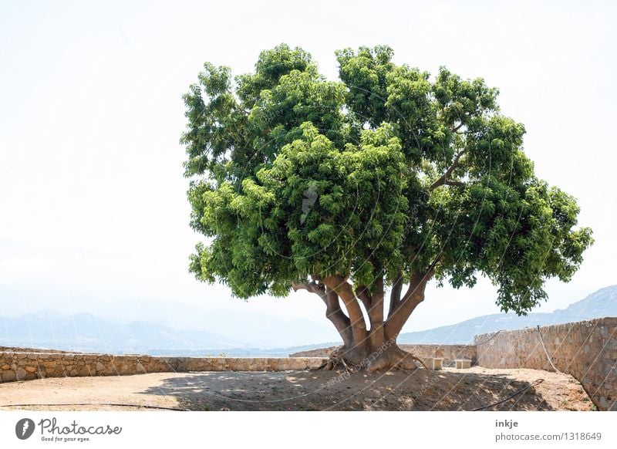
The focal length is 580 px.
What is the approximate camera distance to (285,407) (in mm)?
11914

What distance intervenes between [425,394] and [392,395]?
86cm

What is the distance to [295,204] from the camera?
12.0 m

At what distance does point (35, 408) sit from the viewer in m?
8.95

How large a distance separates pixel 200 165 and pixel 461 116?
735 cm

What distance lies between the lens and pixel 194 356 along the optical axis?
56.4 feet

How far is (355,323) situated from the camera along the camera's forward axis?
15.4m

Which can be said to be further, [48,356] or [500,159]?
[500,159]

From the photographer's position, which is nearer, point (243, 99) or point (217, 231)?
point (217, 231)

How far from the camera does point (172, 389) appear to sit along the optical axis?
12250 mm

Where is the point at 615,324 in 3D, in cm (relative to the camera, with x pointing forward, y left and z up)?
(1077, -574, -186)

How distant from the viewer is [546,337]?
48.0 feet

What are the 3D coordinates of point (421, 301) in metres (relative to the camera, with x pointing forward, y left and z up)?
(15.91, -3.12, -2.12)

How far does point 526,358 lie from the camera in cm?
1617

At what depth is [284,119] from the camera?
1421 centimetres

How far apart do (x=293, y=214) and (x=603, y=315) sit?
6368mm

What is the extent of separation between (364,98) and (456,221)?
3.99m

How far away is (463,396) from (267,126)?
8.13 metres

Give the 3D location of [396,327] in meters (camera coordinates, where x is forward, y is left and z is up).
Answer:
(15.86, -2.41, -2.83)

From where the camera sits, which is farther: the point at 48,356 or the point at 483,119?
the point at 483,119

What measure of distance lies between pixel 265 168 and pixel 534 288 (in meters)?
7.61
